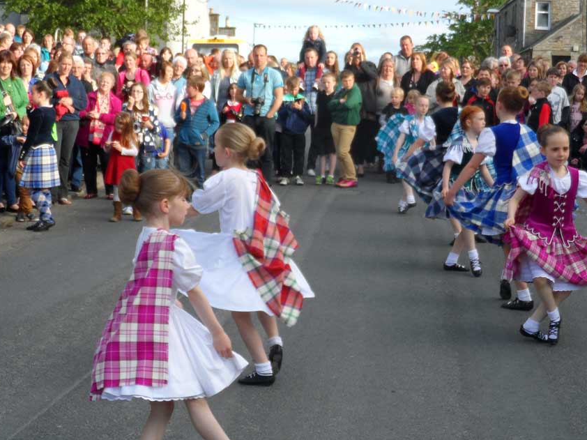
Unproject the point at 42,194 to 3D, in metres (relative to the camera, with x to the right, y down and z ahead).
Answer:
(-2.94, -0.29, 12.98)

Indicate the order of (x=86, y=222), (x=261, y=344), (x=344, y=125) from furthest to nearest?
(x=344, y=125) > (x=86, y=222) > (x=261, y=344)

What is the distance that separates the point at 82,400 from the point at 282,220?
62.2 inches

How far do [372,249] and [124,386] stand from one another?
714 cm

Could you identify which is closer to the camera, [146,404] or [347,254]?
[146,404]

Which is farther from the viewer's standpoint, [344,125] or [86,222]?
[344,125]

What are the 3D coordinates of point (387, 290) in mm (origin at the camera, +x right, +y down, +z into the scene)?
(814, 606, 9515)

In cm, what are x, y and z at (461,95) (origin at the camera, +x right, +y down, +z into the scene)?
(271, -201, 1774)

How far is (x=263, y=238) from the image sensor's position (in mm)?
6552

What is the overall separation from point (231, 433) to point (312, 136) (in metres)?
12.8

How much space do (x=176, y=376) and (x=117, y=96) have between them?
477 inches

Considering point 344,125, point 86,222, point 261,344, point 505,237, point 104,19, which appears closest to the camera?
point 261,344

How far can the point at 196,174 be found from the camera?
1662 centimetres

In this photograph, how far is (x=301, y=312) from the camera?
28.5 feet

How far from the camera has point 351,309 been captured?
28.6 feet

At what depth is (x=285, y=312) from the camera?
21.3ft

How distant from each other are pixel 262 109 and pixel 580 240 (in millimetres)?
10120

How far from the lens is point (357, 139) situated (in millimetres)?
18942

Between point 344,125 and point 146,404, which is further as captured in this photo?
point 344,125

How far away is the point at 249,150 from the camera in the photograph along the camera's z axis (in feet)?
21.1

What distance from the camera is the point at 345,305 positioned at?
29.1ft

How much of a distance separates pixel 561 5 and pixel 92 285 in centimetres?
5951

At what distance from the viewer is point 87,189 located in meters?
16.2
